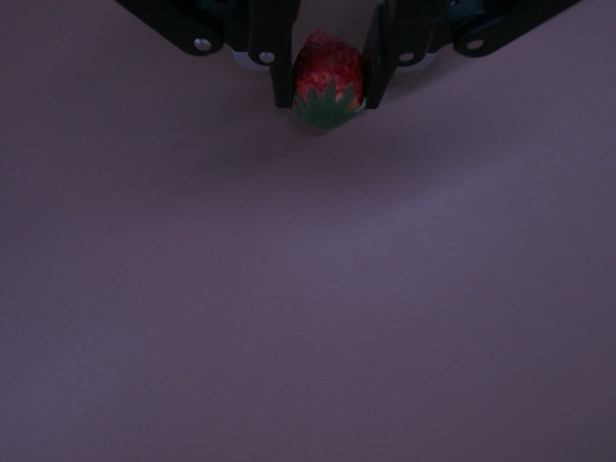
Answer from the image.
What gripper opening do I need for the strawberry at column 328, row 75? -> 1.0 inches
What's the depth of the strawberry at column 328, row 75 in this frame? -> 5.2 inches
